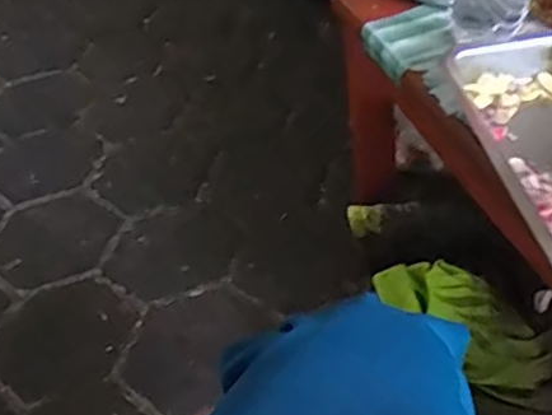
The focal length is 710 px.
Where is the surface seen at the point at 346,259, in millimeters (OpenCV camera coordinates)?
(105, 76, 1028)

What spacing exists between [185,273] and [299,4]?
813mm

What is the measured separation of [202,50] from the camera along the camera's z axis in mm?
1504

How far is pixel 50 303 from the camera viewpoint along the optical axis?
1051 mm

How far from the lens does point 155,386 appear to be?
95.2 centimetres

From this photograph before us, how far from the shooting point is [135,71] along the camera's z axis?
1.47 meters

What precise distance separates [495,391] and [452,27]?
1.412ft

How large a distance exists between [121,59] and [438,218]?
807mm

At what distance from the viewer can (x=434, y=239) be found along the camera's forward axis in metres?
0.99

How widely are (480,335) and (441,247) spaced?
19.3 cm

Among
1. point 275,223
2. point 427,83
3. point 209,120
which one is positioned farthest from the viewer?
point 209,120

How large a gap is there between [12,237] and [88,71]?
0.49m

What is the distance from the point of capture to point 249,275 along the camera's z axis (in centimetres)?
104.3

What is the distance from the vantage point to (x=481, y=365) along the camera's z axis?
2.694ft

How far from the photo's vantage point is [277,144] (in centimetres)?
124.6

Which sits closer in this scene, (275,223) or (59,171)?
(275,223)

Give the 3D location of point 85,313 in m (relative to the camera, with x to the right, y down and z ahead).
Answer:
(-0.265, 0.151, 1.023)

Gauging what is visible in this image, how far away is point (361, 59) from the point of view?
971 mm

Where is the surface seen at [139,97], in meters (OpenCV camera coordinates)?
(-0.257, -0.209, 1.397)

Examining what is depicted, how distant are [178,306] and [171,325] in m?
0.04

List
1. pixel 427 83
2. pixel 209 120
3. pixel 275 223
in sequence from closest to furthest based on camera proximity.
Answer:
pixel 427 83, pixel 275 223, pixel 209 120

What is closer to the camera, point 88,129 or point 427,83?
point 427,83

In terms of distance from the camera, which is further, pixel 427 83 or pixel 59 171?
pixel 59 171
